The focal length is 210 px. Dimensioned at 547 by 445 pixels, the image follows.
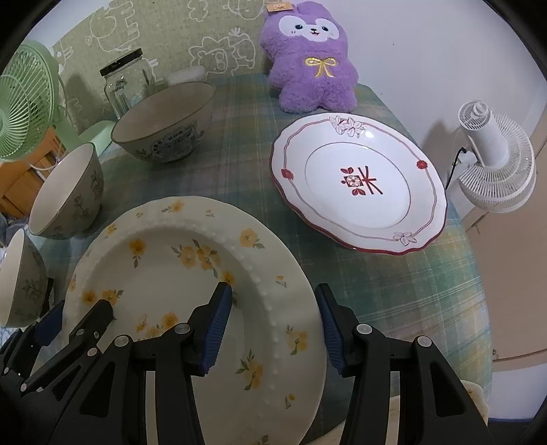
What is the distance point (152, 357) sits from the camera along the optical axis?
0.061m

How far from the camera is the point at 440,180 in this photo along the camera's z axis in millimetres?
158

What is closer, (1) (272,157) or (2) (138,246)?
(2) (138,246)

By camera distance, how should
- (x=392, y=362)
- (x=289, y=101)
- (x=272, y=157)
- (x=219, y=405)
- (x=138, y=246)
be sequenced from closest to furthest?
1. (x=392, y=362)
2. (x=219, y=405)
3. (x=138, y=246)
4. (x=272, y=157)
5. (x=289, y=101)

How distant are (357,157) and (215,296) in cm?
19.6

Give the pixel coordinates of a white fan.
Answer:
[496, 164]

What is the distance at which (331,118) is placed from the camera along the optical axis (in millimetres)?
204

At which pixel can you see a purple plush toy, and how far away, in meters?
(311, 62), 0.204 meters

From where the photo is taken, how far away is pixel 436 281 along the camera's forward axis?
0.145 m

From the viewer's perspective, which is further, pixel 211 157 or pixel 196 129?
pixel 211 157

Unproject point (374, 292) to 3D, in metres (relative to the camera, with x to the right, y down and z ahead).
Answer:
(0.080, 0.045, 0.146)

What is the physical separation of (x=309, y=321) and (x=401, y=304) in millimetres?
97

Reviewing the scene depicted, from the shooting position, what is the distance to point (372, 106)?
0.900 feet

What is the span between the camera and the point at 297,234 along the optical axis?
17.2 centimetres

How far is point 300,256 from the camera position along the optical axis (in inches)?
6.41

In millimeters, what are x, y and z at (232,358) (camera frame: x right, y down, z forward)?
(-24, 75, 112)

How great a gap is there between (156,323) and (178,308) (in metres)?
0.022

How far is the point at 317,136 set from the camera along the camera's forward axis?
203 mm

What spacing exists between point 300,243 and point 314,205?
32 mm
